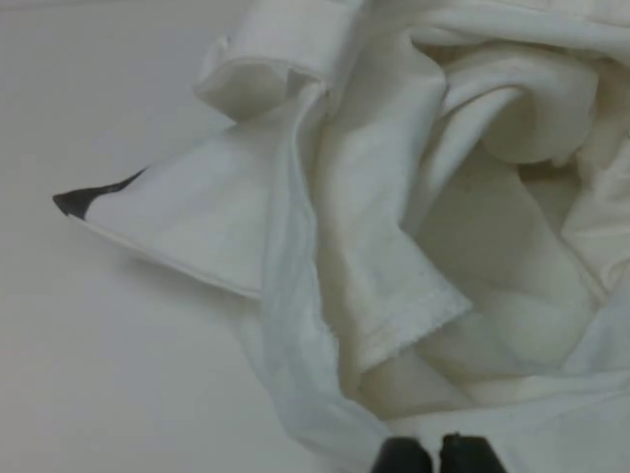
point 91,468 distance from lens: 11.7 in
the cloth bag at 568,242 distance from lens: 13.6 in
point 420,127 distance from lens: 9.8 in
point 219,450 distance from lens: 11.7 in
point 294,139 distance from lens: 9.1 in
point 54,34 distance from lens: 21.6 in
